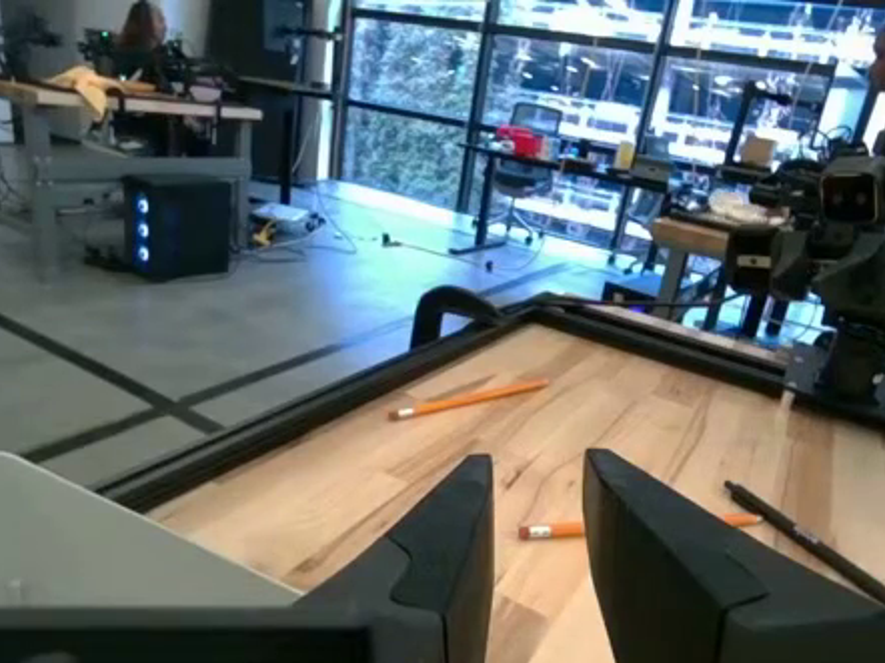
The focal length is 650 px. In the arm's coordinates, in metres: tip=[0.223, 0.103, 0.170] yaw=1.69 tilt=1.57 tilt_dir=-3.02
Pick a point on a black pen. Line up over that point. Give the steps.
Black pen: at (741, 493)
Going straight down, the gripper lands: below the image
Offset right in the image ≈ 0.220 m
Offset up in the image ≈ 0.329 m
Image right, in the arm's axes = (cos(yaw), sin(yaw)) = (cos(1.69), sin(1.69)) = (-0.119, 0.993)
Image up, in the arm's axes = (-sin(yaw), cos(yaw)) = (-0.993, -0.119)
Move = offset right × image right + offset up × image up = 0.220 × (-0.119, 0.993) + 0.329 × (-0.993, -0.119) = (-0.353, 0.179) m
Goal = tip + move = (0.223, 0.103) + (-0.353, 0.179) = (-0.130, 0.282) m
Length of the move = √((-0.353)² + 0.179²) = 0.396 m
Lined up before moving (within 0.02 m)? 0.396 ≥ 0.02, so no
